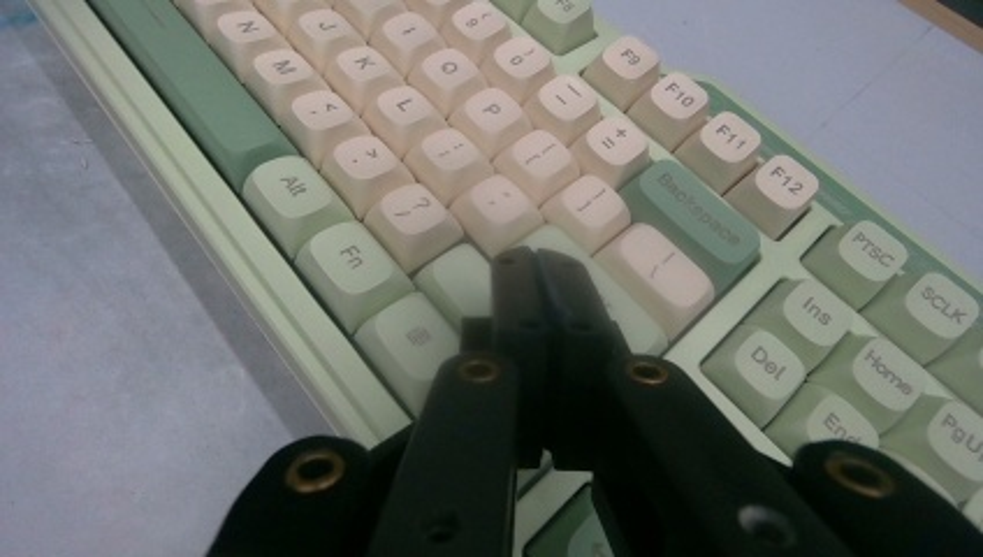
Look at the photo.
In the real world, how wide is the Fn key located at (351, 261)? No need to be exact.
16 mm
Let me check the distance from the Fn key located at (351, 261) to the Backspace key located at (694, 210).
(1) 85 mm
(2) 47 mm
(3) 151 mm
1
